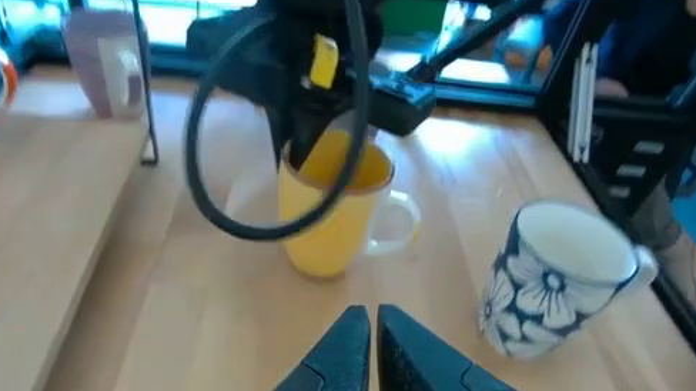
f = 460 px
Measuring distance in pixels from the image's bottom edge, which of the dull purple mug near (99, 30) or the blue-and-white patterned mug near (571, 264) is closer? The blue-and-white patterned mug
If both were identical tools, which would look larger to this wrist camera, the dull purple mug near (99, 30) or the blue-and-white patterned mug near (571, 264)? The blue-and-white patterned mug
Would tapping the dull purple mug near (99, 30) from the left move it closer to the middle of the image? Yes
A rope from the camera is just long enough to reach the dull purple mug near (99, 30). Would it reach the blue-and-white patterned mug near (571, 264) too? Yes
